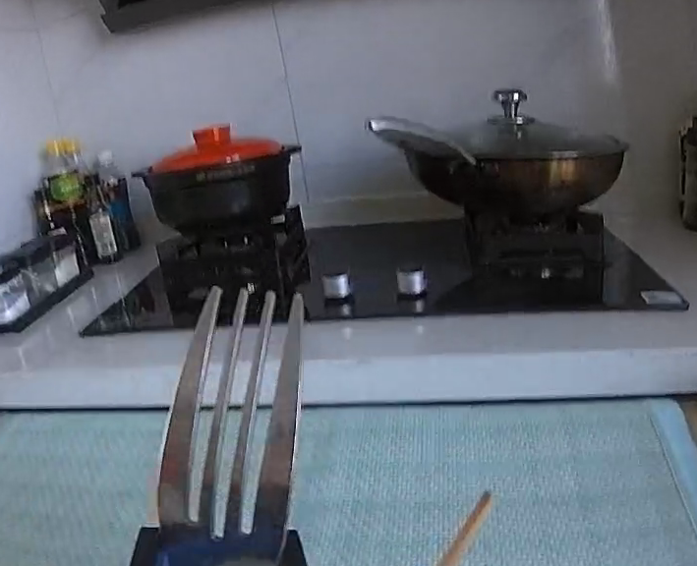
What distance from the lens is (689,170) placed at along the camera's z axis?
0.927 m

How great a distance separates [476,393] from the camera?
575 millimetres

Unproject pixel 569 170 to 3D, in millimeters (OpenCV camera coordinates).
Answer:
(270, -141, 690)

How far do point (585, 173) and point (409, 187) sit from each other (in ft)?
1.452

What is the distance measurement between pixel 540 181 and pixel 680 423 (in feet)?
1.041

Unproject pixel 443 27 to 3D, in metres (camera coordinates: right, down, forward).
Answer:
(0.186, -0.455, 1.002)

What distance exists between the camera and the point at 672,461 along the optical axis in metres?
0.464

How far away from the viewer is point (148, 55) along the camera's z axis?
41.70 inches

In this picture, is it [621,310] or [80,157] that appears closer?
[621,310]

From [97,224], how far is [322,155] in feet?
1.425

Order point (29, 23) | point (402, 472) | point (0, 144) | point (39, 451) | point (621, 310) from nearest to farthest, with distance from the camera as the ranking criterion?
point (402, 472)
point (39, 451)
point (621, 310)
point (0, 144)
point (29, 23)

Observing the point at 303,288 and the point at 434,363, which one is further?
the point at 303,288

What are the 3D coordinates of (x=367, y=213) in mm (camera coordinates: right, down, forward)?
(36, -127, 1109)

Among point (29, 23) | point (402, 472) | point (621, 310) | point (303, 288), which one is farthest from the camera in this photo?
point (29, 23)

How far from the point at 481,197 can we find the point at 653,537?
451mm

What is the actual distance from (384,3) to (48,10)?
65.6 cm

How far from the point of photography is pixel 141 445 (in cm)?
56.2

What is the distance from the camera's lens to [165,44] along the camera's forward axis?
1.051 meters

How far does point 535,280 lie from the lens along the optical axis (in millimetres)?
730

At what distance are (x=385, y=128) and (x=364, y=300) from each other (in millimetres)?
235

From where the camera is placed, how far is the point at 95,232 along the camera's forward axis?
3.439 feet

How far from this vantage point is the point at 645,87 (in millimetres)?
981
